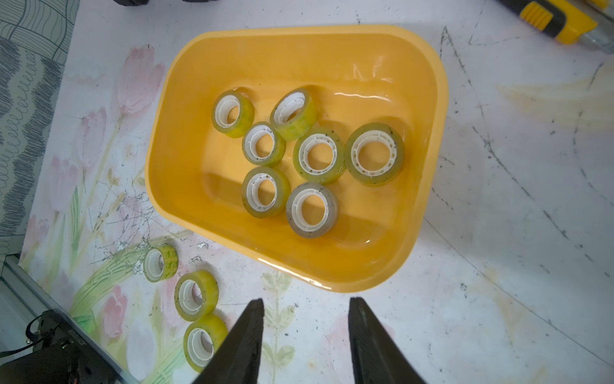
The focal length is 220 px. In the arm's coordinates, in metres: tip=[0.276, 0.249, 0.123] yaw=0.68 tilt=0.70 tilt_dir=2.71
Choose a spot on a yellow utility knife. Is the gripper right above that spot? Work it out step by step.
Yellow utility knife: at (547, 16)
Spot straight below the gripper: (330, 285)
Error right in the picture ≈ 0.146 m
Error up in the picture ≈ 0.170 m
Picture right, in the arm's axes = (cos(yaw), sin(yaw)) = (cos(0.68), sin(0.68)) = (0.778, 0.629)
Picture up, in the arm's axes = (-sin(yaw), cos(yaw)) = (-0.629, 0.778)
Move = error right × picture right + error up × picture up = 0.146 × (0.778, 0.629) + 0.170 × (-0.629, 0.778) = (0.007, 0.224) m
Target = tip + move = (0.276, 0.249) + (0.007, 0.224) = (0.283, 0.473) m
Length of the move = √(0.007² + 0.224²) = 0.224 m
Lined up (within 0.02 m)? 0.224 ≥ 0.02, so no
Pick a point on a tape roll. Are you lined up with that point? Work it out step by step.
Tape roll: at (192, 307)
Spot straight below the gripper: (330, 285)
Error right in the picture ≈ -0.176 m
Error up in the picture ≈ -0.053 m
Picture right, in the arm's axes = (cos(yaw), sin(yaw)) = (cos(0.68), sin(0.68)) = (0.778, 0.629)
Picture up, in the arm's axes = (-sin(yaw), cos(yaw)) = (-0.629, 0.778)
Move = error right × picture right + error up × picture up = -0.176 × (0.778, 0.629) + (-0.053) × (-0.629, 0.778) = (-0.104, -0.152) m
Target = tip + move = (0.276, 0.249) + (-0.104, -0.152) = (0.172, 0.097) m
Length of the move = √((-0.104)² + (-0.152)²) = 0.184 m
Lined up (within 0.02 m)? 0.184 ≥ 0.02, so no
